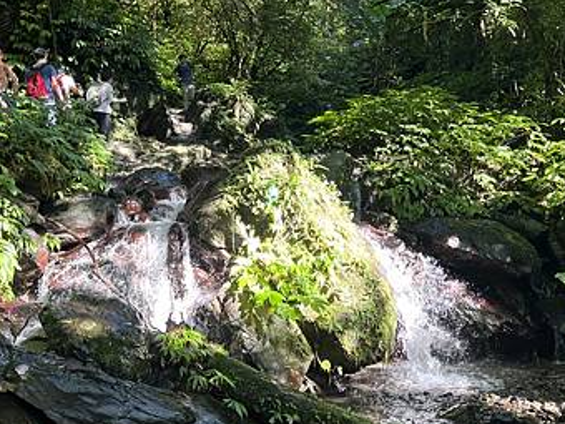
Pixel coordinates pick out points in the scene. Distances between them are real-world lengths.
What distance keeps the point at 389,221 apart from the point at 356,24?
9.62 metres

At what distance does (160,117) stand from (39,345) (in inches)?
450

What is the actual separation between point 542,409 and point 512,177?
5.72 meters

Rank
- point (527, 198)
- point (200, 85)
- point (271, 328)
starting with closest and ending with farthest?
1. point (271, 328)
2. point (527, 198)
3. point (200, 85)

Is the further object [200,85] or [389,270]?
[200,85]

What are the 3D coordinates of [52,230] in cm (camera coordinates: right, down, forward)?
(-306, 24, 851)

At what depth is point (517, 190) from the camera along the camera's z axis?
39.9ft

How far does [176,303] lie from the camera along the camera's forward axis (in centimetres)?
829

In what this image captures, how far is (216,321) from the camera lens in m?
7.78

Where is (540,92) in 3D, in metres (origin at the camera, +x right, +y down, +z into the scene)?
(5.30, -2.47, 14.00)

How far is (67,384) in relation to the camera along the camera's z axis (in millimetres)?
5123

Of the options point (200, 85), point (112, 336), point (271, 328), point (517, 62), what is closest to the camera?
point (112, 336)

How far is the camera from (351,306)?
8.48 m

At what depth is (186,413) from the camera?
5.31 m

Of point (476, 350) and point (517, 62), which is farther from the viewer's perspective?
point (517, 62)

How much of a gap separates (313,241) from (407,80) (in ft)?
35.9

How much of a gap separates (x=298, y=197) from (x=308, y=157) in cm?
245

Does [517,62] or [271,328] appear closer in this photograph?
[271,328]

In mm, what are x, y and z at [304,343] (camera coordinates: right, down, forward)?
(258, 1557, 7844)

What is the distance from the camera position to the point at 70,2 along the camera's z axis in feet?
50.1

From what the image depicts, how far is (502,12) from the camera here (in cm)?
1266

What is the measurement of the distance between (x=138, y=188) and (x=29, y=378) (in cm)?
580

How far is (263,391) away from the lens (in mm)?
5811
